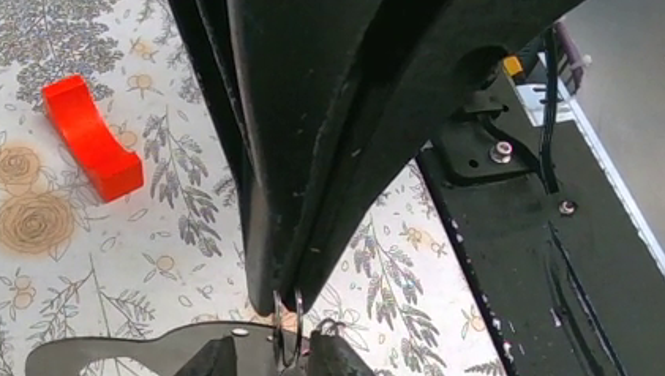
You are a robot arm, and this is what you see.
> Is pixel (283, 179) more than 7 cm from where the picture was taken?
Yep
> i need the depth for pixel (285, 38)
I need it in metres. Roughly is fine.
Around 0.09 m
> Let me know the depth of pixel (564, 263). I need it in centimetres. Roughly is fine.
Around 42 cm
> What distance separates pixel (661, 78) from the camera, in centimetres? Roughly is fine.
Around 53 cm
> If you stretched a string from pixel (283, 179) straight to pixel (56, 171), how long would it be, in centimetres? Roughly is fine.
Around 31 cm
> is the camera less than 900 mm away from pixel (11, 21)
Yep
